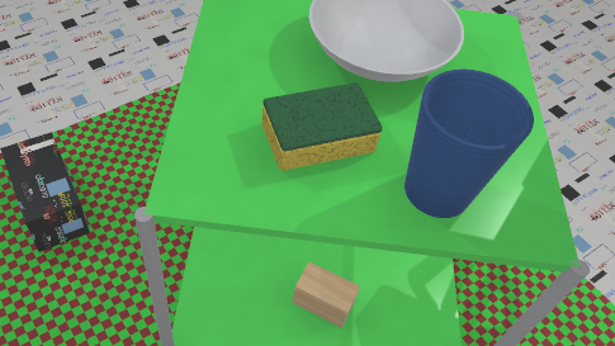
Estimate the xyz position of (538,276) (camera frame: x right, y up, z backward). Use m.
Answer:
(0.301, -0.136, -0.813)

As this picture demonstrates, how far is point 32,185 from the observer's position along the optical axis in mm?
724

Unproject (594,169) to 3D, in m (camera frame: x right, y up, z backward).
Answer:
(0.923, 0.014, -2.016)

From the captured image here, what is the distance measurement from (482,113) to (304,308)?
36.0 cm

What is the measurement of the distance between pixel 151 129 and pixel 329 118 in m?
0.46

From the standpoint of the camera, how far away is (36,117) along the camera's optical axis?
188.5 centimetres

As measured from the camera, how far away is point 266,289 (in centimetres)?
74.3

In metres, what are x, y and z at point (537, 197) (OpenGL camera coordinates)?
(0.192, -0.020, -0.521)

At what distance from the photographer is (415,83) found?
0.59 metres

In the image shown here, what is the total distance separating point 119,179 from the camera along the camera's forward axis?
2.721 feet

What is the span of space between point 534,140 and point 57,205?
0.54 meters

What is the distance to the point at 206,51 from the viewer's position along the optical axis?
1.931ft

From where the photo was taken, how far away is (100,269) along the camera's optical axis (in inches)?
29.20

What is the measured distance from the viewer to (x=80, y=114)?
6.275 feet

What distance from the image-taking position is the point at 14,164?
29.14 inches
